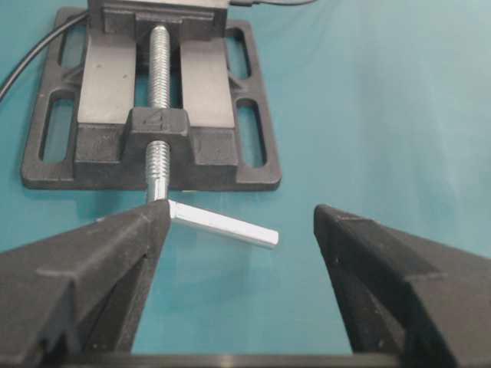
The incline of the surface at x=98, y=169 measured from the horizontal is 86 degrees.
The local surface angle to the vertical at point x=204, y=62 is 88 degrees.
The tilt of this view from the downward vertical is 39 degrees.
